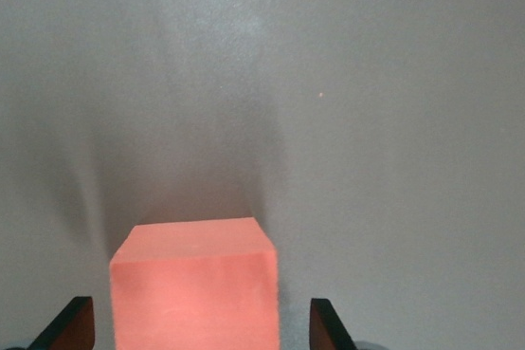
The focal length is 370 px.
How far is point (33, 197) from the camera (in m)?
0.185
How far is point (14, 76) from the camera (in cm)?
17.6
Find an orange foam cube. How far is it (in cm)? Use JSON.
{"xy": [195, 313], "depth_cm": 13.6}
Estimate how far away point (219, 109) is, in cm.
18.4
